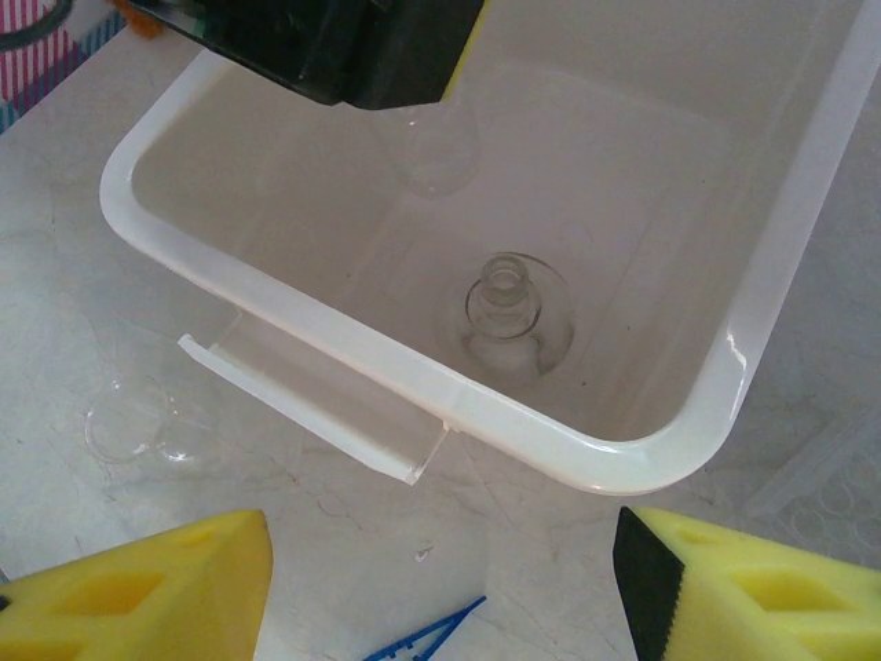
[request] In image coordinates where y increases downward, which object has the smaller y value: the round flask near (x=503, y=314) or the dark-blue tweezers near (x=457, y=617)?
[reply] the round flask
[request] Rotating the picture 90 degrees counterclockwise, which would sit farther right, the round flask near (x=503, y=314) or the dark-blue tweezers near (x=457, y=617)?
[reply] the dark-blue tweezers
